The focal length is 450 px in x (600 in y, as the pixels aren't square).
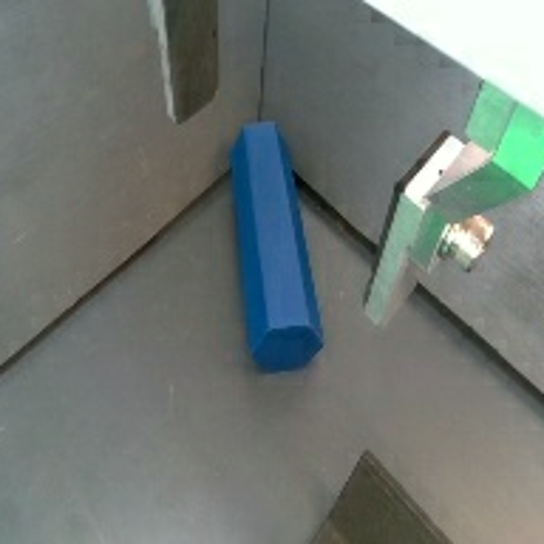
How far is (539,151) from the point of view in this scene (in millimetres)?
86

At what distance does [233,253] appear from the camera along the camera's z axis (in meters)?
0.361

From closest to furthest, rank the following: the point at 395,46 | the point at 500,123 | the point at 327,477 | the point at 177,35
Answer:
the point at 500,123 < the point at 177,35 < the point at 327,477 < the point at 395,46

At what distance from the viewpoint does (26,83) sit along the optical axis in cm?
29.9

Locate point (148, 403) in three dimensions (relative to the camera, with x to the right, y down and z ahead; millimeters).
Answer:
(-84, 67, 298)

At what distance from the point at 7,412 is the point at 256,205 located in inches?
7.99

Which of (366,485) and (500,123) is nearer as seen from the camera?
(500,123)

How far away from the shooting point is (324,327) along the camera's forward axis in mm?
333

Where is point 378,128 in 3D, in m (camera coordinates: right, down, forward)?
(0.084, -0.086, 0.358)

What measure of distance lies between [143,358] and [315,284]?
0.137 metres

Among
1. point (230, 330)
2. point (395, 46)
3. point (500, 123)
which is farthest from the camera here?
point (395, 46)

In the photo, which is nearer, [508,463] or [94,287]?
[508,463]

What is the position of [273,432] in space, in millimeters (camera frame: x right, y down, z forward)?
(1, 80, 294)

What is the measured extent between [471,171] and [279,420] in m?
0.225

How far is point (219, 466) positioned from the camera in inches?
11.09

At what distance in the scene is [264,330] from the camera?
28.1cm

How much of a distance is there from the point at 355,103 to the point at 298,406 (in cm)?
19.1

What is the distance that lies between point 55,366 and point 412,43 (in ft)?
1.057

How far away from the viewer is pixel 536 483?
28.7cm

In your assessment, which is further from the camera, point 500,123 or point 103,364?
point 103,364

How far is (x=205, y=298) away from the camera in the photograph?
1.114ft

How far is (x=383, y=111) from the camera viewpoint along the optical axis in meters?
0.356

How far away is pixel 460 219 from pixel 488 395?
24.8 centimetres
